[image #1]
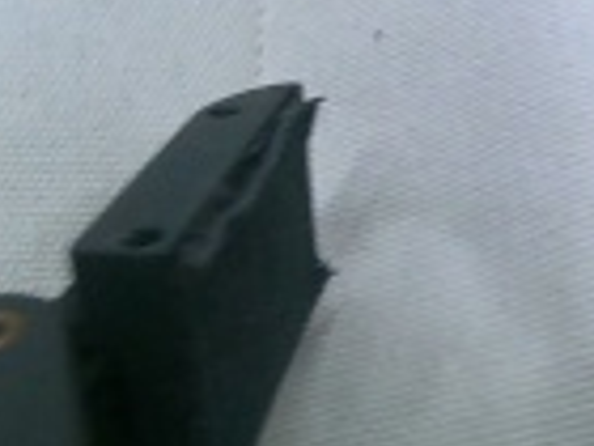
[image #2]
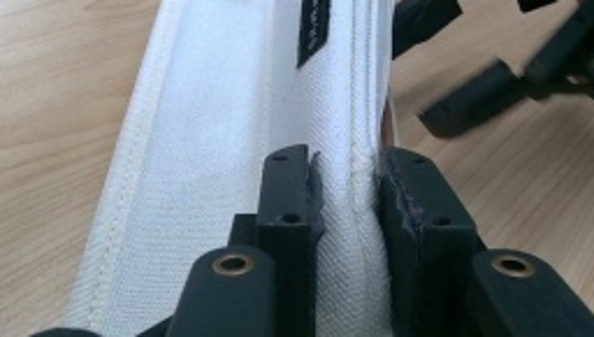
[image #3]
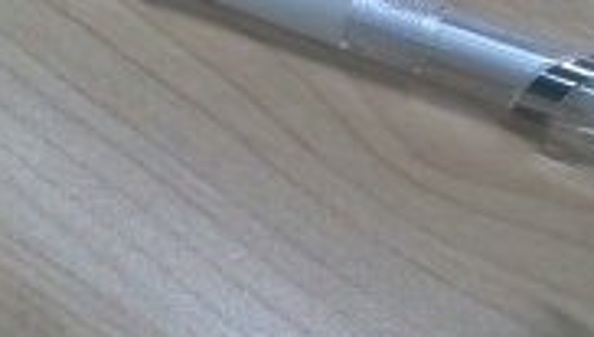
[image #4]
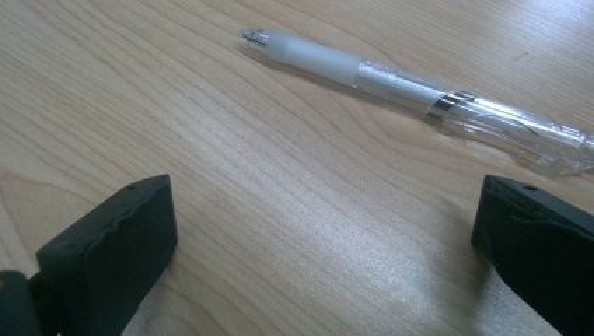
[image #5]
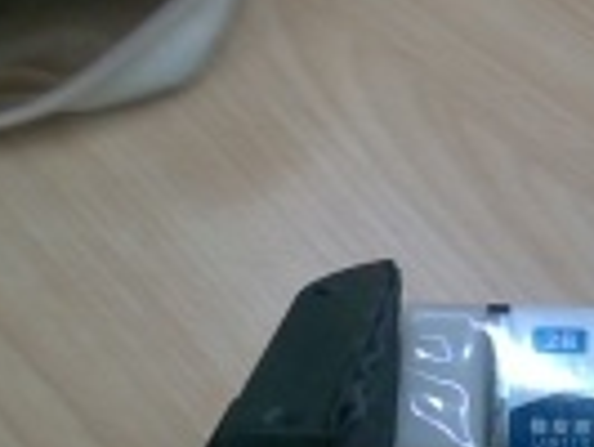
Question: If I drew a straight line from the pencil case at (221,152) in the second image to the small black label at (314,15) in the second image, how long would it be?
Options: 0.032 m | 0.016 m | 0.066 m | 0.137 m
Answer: 0.066 m

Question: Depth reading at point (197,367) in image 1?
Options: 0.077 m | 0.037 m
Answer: 0.077 m

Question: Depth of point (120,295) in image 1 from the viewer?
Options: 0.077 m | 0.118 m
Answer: 0.077 m

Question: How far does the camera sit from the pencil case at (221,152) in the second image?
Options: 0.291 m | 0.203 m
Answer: 0.203 m

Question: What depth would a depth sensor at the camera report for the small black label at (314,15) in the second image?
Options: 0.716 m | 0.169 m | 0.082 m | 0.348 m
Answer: 0.169 m

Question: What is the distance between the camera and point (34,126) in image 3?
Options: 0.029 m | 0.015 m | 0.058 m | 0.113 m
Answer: 0.113 m

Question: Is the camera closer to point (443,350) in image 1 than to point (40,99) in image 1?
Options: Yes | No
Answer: Yes

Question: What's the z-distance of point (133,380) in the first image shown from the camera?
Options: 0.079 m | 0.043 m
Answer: 0.079 m

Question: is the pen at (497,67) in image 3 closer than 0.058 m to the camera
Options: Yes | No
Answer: No

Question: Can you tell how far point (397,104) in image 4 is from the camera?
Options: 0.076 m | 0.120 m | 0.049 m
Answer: 0.120 m

